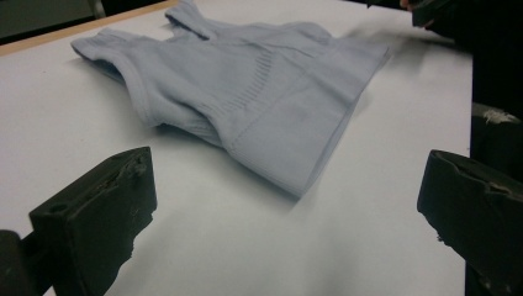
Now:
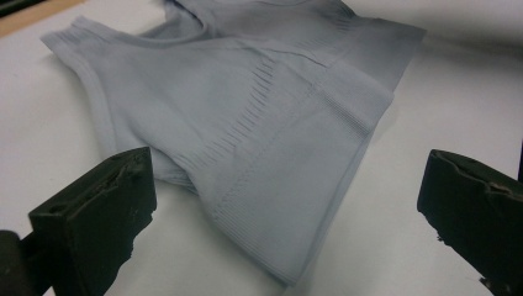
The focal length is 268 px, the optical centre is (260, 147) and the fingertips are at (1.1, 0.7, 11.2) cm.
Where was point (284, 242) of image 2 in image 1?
[289, 166]
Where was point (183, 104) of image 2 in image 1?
[200, 78]
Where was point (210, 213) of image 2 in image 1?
[228, 146]
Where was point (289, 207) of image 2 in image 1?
[291, 146]
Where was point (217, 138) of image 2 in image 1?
[230, 99]
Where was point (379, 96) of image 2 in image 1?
[357, 79]
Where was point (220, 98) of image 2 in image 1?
[230, 75]
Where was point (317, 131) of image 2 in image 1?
[309, 100]
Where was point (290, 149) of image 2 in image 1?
[289, 110]
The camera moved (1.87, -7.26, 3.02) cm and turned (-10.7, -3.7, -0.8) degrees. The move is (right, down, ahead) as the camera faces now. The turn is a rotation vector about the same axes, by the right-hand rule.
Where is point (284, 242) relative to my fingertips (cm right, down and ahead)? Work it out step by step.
Match in image 1: (289, 166)
Lens distortion: small
Without the rotation = (289, 166) rotated by (10.7, 3.7, 0.8) degrees = (307, 116)
Disparity in y = 116 - 242 = -126 px
Pixels from centre = 116 - 147 = -31 px
Depth = (focal length * move down - pixels from centre * move ahead) / disparity = (268 * (-7.26) - (-31) * 3.02) / (-126) = (-1945.68 - (-93.62)) / (-126) = -1852.06 / (-126) = 14.7 cm
Right of the camera = (x - centre x) * depth / focal length = (284 - 260) * 14.7 / 268 = 1.3 cm
Down from the camera = (y - centre y) * depth / focal length = (242 - 147) * 14.7 / 268 = 5.2 cm
From the fingertips = (right, down, depth) - fingertips = (1.3, 5.2, 14.7) - (1.1, 0.7, 11.2) = (0.2, 4.5, 3.5) cm
If I closed now, would that point be between the fingertips? no
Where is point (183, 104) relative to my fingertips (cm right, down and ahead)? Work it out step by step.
Match in image 1: (200, 78)
Lens distortion: small
Without the rotation = (200, 78) rotated by (10.7, 3.7, 0.8) degrees = (216, 22)
Disparity in y = 22 - 104 = -82 px
Pixels from centre = 22 - 147 = -125 px
Depth = (focal length * move down - pixels from centre * move ahead) / disparity = (268 * (-7.26) - (-125) * 3.02) / (-82) = (-1945.68 - (-377.5)) / (-82) = -1568.18 / (-82) = 19.1 cm
Right of the camera = (x - centre x) * depth / focal length = (183 - 260) * 19.1 / 268 = -5.5 cm
Down from the camera = (y - centre y) * depth / focal length = (104 - 147) * 19.1 / 268 = -3.1 cm
From the fingertips = (right, down, depth) - fingertips = (-5.5, -3.1, 19.1) - (1.1, 0.7, 11.2) = (-6.6, -3.8, 7.9) cm
If I closed now, would that point be between the fingertips? no
